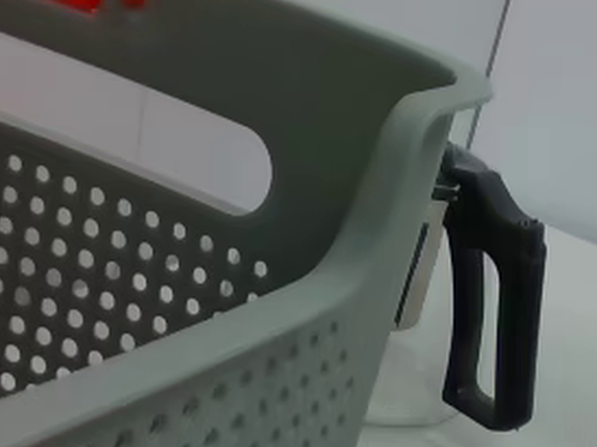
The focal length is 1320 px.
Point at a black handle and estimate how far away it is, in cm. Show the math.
Position in the image: (484, 219)
Edge pixels: (490, 172), (499, 431)
Apparent span = sqrt((499 - 490)**2 + (431 - 172)**2) = 259 px
Physical span ~ 10.9 cm
Depth = focal length * physical span / apparent span = 1320 * 10.9 / 259 = 55.6 cm
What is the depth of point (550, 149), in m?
0.959
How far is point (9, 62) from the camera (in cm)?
56.0
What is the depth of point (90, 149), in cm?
40.2
